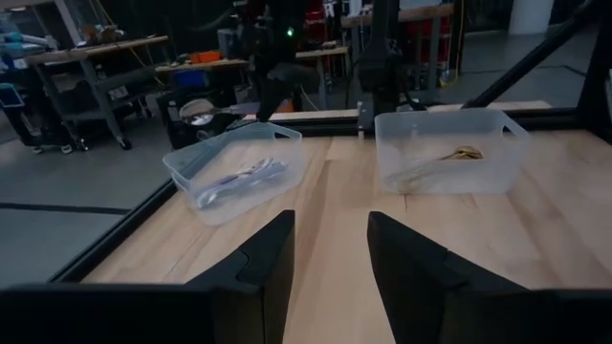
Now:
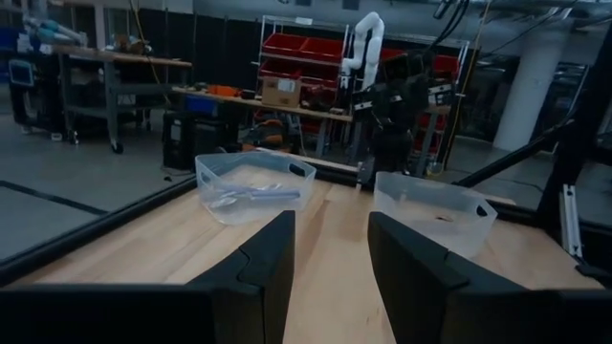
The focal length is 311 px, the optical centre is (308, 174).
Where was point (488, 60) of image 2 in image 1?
out of view
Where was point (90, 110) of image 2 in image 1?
[86, 114]
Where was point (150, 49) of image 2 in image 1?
[122, 32]
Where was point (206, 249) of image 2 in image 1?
[196, 264]
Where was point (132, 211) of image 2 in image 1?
[111, 238]
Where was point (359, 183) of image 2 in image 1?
[361, 131]
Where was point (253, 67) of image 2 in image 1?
[233, 21]
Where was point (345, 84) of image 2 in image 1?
[331, 12]
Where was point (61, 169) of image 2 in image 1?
[81, 179]
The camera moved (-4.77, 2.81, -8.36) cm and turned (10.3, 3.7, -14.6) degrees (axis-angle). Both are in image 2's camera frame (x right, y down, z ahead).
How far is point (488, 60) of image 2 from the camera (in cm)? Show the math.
In image 1: out of view, so can't triangulate
Depth by eye ≈ 480.1 cm
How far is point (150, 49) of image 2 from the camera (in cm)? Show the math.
In image 1: (122, 32)
Lens distortion: small
With the camera's turn undone = (122, 32) rotated by (-10.3, -3.7, 14.6) degrees = (143, 49)
Disparity in x = 143 - 150 = -7 px, too small to triangulate
Depth by eye ≈ 383.2 cm
